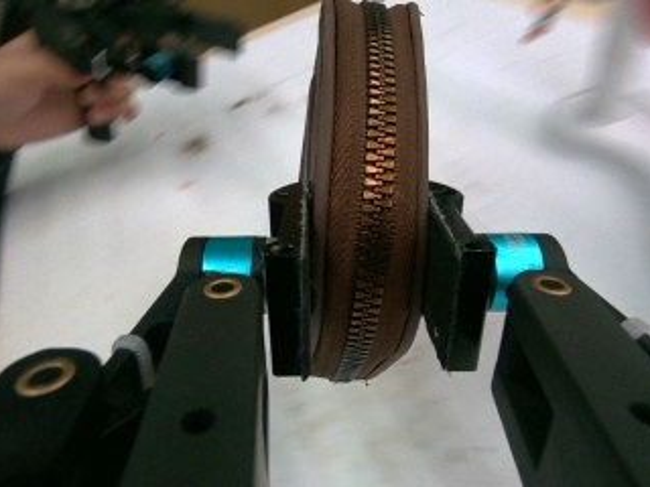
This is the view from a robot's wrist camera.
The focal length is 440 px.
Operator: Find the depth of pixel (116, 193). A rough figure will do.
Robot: roughly 354 mm
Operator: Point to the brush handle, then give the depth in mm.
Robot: brush handle not found
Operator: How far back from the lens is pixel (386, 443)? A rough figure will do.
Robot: roughly 175 mm
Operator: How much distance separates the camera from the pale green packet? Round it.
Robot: not in view
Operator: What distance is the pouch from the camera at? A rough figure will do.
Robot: roughly 90 mm
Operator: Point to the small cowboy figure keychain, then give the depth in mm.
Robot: small cowboy figure keychain not visible
